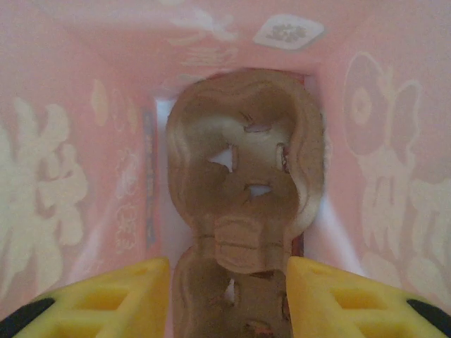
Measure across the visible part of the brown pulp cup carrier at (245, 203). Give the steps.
Actual span: about 9.7 cm
Endpoints: (173, 203), (320, 203)
Span in pixels = 320 - 173 = 147 px
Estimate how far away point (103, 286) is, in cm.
7.1
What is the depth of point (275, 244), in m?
0.17
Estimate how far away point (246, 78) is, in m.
0.16
